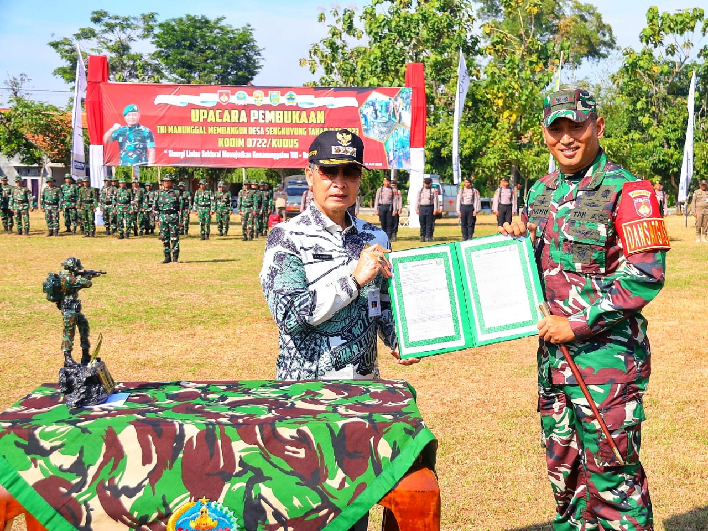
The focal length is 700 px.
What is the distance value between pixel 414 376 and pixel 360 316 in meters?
3.89

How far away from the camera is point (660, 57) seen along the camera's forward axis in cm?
3462

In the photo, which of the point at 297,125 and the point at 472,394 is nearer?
the point at 472,394

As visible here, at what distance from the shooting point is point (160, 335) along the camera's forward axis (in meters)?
8.47

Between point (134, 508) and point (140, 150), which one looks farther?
point (140, 150)

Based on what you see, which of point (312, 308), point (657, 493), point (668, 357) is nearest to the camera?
point (312, 308)

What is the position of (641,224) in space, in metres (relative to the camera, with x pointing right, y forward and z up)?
(1.08, 2.65, 0.16)

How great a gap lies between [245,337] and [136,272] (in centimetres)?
630

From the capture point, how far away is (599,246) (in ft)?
9.05

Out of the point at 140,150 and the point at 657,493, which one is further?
the point at 140,150

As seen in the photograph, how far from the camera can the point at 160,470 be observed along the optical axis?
83.8 inches

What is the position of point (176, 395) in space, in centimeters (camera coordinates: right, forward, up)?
(-64, 252, -47)

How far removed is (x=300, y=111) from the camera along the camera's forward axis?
2044 centimetres

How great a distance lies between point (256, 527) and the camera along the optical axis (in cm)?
213

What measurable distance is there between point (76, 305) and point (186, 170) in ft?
151

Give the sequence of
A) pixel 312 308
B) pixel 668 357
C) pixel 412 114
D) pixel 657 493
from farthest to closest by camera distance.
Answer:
pixel 412 114, pixel 668 357, pixel 657 493, pixel 312 308

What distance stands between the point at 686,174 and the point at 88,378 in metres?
20.5

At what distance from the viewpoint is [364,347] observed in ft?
9.61

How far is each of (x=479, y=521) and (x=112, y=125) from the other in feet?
62.0

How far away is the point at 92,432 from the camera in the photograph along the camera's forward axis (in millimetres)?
2129

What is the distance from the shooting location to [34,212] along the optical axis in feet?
128

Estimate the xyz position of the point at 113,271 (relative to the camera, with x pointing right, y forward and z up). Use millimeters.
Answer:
(-4794, 14000, -127)

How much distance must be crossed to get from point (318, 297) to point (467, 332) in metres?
0.67
